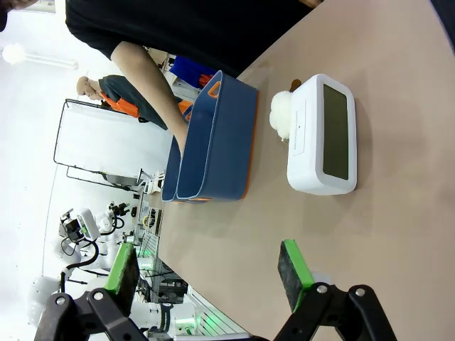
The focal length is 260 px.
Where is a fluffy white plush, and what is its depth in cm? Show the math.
Location: (280, 114)
Opposite edges: (280, 91), (280, 136)
Size in the image = 136 − 91 = 45 px
Real size ≈ 7.3 cm
Depth = focal length × real size ÷ size in the image = 260 × 7.3 ÷ 45 = 42.2 cm
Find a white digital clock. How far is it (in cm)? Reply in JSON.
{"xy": [323, 143], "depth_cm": 25.3}
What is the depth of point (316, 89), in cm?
26.2
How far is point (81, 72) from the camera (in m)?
3.675
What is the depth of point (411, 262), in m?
0.190
